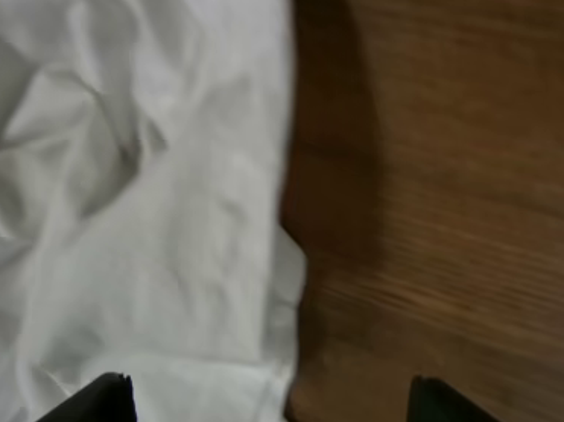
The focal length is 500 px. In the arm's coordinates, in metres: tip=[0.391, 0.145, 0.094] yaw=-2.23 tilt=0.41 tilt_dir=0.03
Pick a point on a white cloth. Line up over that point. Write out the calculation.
White cloth: at (40, 246)
Where the gripper would land: (342, 275)
Offset right in the image ~ -0.146 m
Offset up in the image ~ 0.004 m
Image right, in the arm's axes = (cos(yaw), sin(yaw)) = (cos(-2.23), sin(-2.23)) = (-0.612, -0.790)
Image up, in the arm's axes = (-sin(yaw), cos(yaw)) = (0.790, -0.612)
Move = offset right * image right + offset up * image up = -0.146 * (-0.612, -0.790) + 0.004 * (0.790, -0.612) = (0.093, 0.113) m
Target = tip + move = (0.391, 0.145) + (0.093, 0.113) = (0.484, 0.258) m
Length of the move = sqrt(0.093**2 + 0.113**2) = 0.146 m
Already lined up (within 0.02 m)? 0.146 >= 0.02, so no
